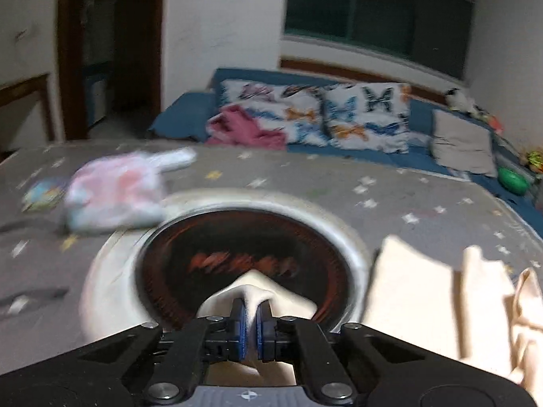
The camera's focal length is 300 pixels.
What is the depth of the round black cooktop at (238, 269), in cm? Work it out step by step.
Real span ~ 22.9 cm
Endpoints: (136, 269), (348, 269)
Span in pixels = 348 - 136 = 212 px
Depth = focal length * real span / span in pixels = 300 * 22.9 / 212 = 32.4 cm
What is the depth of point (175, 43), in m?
1.645
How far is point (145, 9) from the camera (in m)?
2.640
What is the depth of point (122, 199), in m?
0.310
